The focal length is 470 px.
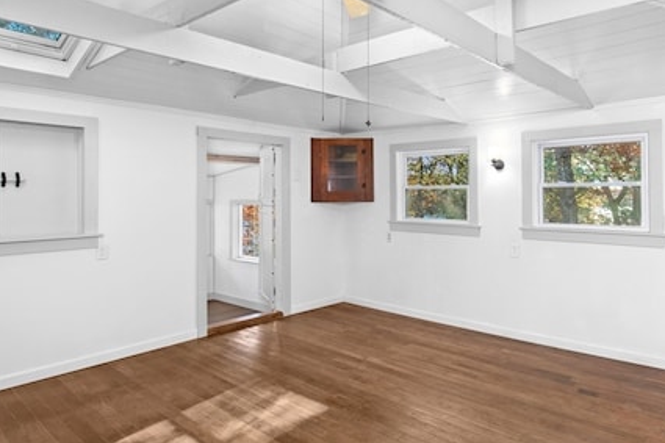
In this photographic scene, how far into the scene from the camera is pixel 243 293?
22.3 ft

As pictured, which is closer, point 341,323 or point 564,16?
point 564,16

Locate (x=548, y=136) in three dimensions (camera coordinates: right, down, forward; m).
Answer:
(2.13, -0.83, 4.30)

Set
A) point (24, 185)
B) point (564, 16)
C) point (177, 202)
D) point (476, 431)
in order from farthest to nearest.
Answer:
point (177, 202) → point (24, 185) → point (476, 431) → point (564, 16)

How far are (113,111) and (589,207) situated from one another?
4481 millimetres

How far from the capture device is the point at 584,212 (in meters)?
4.24

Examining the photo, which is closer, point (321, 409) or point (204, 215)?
point (321, 409)

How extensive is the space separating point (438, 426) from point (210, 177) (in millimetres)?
5446

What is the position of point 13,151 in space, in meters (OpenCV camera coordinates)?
(-2.50, -0.58, 3.99)

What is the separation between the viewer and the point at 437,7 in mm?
1925

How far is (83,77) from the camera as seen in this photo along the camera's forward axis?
12.6 ft

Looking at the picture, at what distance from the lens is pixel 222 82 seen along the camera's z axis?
4277mm

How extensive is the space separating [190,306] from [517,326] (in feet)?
10.9

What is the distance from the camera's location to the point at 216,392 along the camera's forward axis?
373 cm

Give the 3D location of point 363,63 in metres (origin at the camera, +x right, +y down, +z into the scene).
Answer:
(0.23, -1.15, 3.27)

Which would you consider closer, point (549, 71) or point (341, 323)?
point (549, 71)

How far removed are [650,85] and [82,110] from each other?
4743mm

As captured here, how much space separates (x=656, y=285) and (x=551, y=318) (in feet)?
3.29

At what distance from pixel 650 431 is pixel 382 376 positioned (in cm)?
189

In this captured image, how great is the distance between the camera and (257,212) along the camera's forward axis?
22.3ft

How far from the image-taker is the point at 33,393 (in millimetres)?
3848

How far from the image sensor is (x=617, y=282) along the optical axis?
13.0ft

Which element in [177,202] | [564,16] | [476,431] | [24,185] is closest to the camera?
[564,16]
